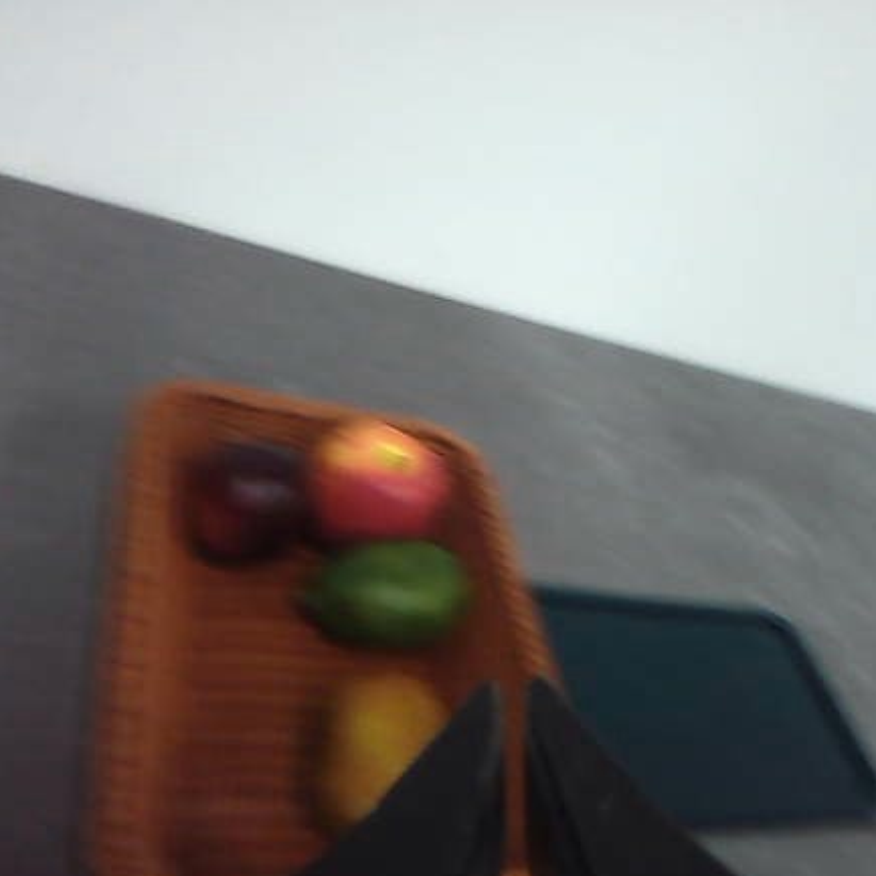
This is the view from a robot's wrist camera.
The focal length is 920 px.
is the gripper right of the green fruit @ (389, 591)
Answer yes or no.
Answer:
Yes
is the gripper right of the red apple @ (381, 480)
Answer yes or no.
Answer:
Yes
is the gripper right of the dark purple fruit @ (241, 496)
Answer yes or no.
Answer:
Yes
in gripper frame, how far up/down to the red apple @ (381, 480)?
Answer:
9 centimeters down
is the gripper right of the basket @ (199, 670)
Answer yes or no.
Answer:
Yes
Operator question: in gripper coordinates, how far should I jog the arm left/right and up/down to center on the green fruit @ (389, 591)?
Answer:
6 centimeters to the left, then 13 centimeters down
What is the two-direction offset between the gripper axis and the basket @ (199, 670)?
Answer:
15 centimeters to the left, then 16 centimeters down
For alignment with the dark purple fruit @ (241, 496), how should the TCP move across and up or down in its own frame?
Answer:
13 centimeters to the left, then 9 centimeters down
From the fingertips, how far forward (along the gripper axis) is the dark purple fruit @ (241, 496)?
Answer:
31 centimeters
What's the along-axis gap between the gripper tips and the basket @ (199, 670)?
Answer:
26 centimeters
